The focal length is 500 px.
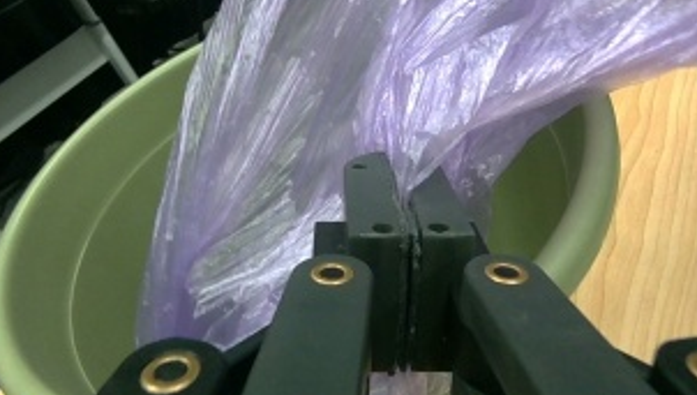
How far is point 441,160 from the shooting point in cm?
11.2

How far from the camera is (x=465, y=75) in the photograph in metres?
0.123

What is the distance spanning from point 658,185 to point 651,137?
5.1 cm

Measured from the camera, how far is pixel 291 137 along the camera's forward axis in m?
0.128

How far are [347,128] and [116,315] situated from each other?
0.484 feet

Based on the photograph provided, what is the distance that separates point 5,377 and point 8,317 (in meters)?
0.025

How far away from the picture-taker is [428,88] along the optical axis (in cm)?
12.1

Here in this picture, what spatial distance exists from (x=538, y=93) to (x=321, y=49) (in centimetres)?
5.7

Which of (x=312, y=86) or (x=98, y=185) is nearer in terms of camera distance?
(x=312, y=86)

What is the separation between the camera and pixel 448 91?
0.394 ft

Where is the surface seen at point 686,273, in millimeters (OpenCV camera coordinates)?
(210, 47, 309)

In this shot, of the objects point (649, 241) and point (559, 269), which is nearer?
point (559, 269)

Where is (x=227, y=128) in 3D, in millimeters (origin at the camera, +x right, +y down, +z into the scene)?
(-32, -19, 134)

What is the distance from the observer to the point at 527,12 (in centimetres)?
13.4

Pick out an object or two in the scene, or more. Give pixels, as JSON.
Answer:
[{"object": "film", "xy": [437, 40]}]

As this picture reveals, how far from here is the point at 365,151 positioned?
0.383 ft

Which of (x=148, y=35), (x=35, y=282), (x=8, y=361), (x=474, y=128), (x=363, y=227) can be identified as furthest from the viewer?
(x=148, y=35)

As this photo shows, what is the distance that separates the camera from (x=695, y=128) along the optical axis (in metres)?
0.383
